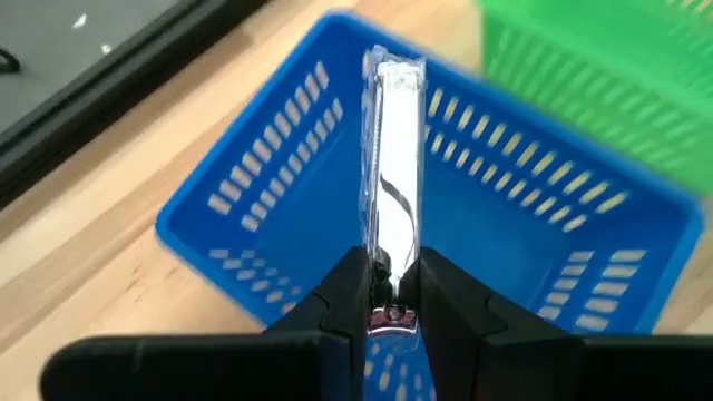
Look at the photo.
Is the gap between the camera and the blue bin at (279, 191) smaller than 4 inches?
No
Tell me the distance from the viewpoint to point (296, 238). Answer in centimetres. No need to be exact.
18 centimetres
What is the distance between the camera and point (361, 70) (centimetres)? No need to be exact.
16 centimetres
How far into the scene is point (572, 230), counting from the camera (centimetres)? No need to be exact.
16 centimetres
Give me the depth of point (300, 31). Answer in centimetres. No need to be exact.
21 centimetres
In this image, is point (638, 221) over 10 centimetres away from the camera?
Yes
